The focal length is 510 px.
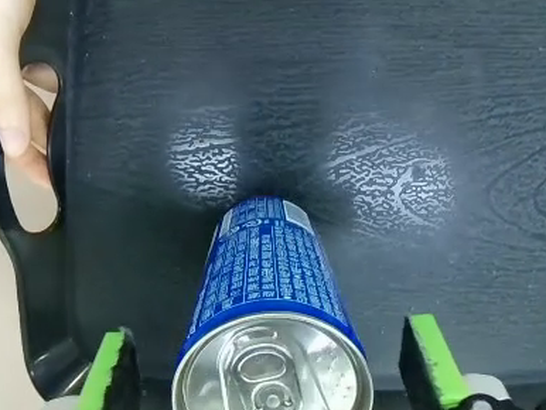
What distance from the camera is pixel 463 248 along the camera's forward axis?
28.9 cm

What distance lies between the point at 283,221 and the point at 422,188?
9.5 centimetres

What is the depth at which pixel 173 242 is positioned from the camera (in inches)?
11.20

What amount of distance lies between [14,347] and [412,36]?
489 mm

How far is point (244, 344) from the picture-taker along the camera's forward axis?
0.14 meters

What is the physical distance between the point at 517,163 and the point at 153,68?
21.3cm

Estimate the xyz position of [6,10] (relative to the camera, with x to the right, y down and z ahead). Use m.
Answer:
(-0.122, -0.090, 0.202)

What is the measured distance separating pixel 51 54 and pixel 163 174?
8.9 cm

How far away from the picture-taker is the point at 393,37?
25.9cm

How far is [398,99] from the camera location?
0.27 meters

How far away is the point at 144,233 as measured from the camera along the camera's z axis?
283mm

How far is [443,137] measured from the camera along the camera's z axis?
273mm

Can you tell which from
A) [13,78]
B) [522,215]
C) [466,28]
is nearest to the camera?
[13,78]

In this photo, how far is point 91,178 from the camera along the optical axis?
0.898 feet

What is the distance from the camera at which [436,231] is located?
0.938ft

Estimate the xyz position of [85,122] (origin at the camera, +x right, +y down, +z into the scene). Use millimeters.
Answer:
(-103, -46, 266)

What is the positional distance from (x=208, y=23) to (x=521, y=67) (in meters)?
0.18

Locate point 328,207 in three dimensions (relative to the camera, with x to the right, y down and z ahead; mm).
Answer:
(31, 1, 281)

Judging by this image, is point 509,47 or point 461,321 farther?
point 461,321

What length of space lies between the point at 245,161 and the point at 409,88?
9.8 cm

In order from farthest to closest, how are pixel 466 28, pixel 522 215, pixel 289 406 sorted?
pixel 522 215 > pixel 466 28 > pixel 289 406

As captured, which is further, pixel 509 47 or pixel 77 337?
pixel 77 337

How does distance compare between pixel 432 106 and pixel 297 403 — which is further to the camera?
pixel 432 106
